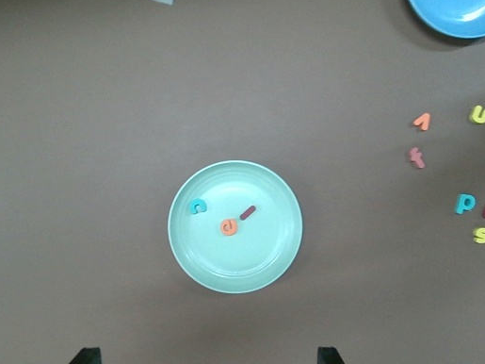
How far is the green plate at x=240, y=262 from the end of the gripper fingers, in meters? Number only.
Answer:
0.398
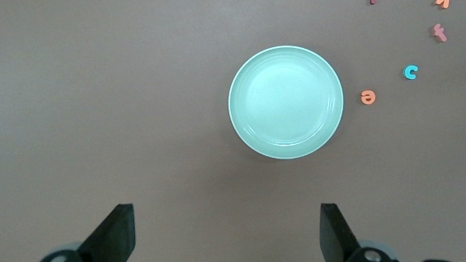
How far is the green plate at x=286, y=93 from the end of the gripper fingers, in meters? Number only.
Answer:
0.408
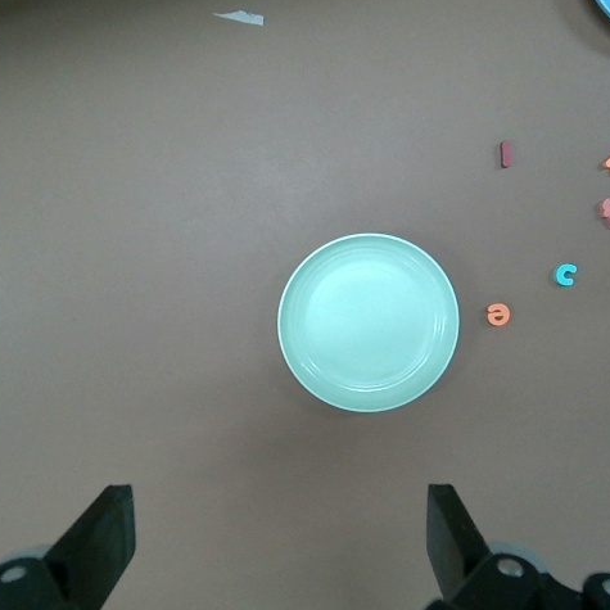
How far is the green plate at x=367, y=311 from the end of the gripper fingers, in meters? Number only.
Answer:
0.407
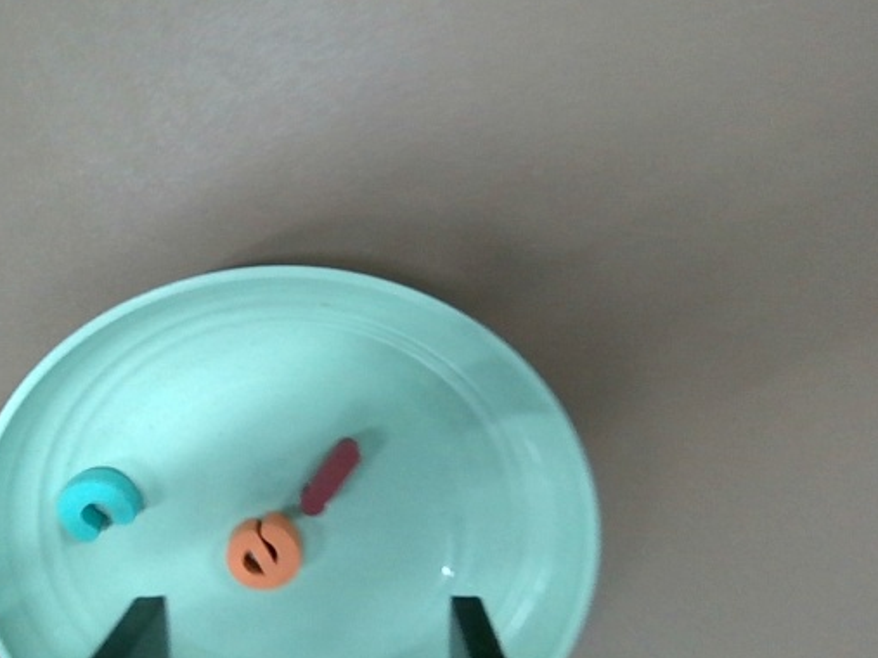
How far is the green plate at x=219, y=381 from the end of the gripper fingers, in meters? Number only.
Answer:
0.081
